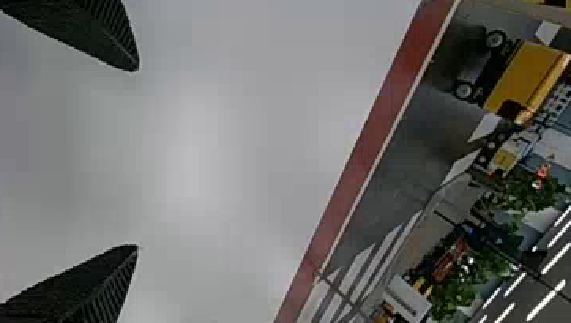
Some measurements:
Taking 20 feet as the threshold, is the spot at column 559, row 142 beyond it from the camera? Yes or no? Yes.
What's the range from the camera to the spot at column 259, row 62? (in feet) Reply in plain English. The range from the camera to the spot at column 259, row 62 is 0.9 feet.
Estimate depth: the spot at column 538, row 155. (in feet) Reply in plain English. The z-distance from the camera to the spot at column 538, row 155 is 27.6 feet.
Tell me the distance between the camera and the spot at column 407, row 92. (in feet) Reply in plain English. The camera sees the spot at column 407, row 92 at a depth of 9.2 feet.
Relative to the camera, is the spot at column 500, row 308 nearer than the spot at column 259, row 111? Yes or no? No.
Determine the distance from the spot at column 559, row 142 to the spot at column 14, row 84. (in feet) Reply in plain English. The Euclidean distance from the spot at column 559, row 142 to the spot at column 14, row 84 measures 34.0 feet.
